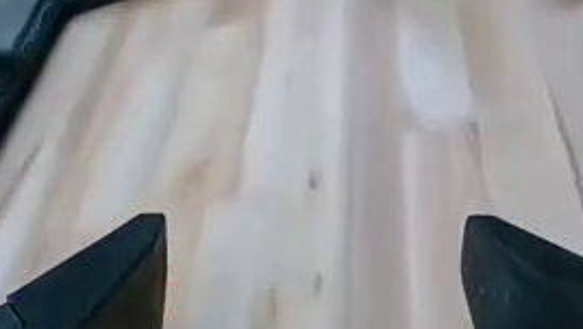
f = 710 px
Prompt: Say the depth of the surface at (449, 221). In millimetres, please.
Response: 386 mm

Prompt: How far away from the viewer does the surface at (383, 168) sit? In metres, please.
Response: 0.431 m

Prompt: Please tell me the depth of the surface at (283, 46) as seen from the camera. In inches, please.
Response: 22.3 in

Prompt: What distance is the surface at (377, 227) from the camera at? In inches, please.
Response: 15.8 in

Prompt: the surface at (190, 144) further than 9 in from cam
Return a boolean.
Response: true

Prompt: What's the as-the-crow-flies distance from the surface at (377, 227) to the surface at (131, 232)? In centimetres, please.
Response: 31.1 cm

